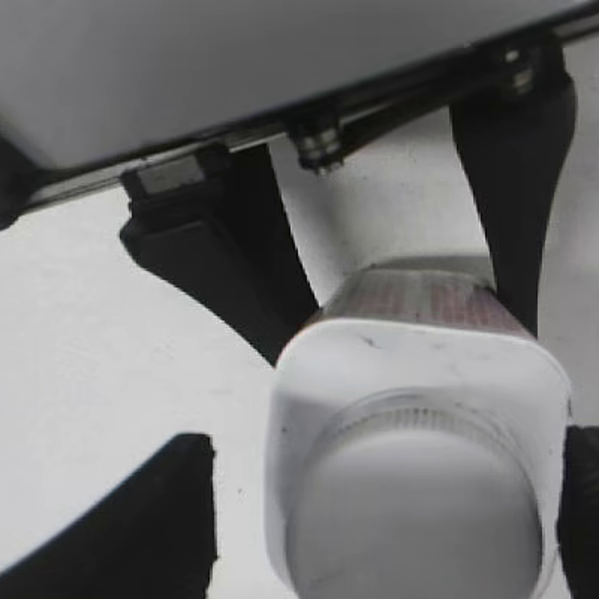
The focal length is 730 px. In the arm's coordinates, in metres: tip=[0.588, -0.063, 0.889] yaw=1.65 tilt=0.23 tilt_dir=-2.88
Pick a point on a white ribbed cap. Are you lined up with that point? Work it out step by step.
White ribbed cap: pixel (414, 530)
Where the gripper would land: (388, 486)
Gap right in the image ≈ 0.005 m
Gap up in the image ≈ -0.002 m
Image right, in the arm's axes = (cos(yaw), sin(yaw)) = (cos(1.65), sin(1.65)) = (-0.079, 0.997)
Image up, in the arm's axes = (-sin(yaw), cos(yaw)) = (-0.997, -0.079)
Move = gap right × image right + gap up × image up = 0.005 × (-0.079, 0.997) + (-0.002) × (-0.997, -0.079) = (0.002, 0.005) m
Target = tip + move = (0.588, -0.063) + (0.002, 0.005) = (0.590, -0.058) m
Length of the move = √(0.002² + 0.005²) = 0.005 m
Lined up (within 0.02 m)? 0.005 < 0.02, so yes
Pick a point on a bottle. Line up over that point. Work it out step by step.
Bottle: pixel (420, 412)
Where the gripper would land: (388, 486)
Gap right in the image ≈ 0.005 m
Gap up in the image ≈ 0.014 m
Image right, in the arm's axes = (cos(yaw), sin(yaw)) = (cos(1.65), sin(1.65)) = (-0.079, 0.997)
Image up, in the arm's axes = (-sin(yaw), cos(yaw)) = (-0.997, -0.079)
Move = gap right × image right + gap up × image up = 0.005 × (-0.079, 0.997) + 0.014 × (-0.997, -0.079) = (-0.014, 0.004) m
Target = tip + move = (0.588, -0.063) + (-0.014, 0.004) = (0.574, -0.059) m
Length of the move = √((-0.014)² + 0.004²) = 0.015 m
Lined up before the move (within 0.02 m)? 0.015 < 0.02, so yes
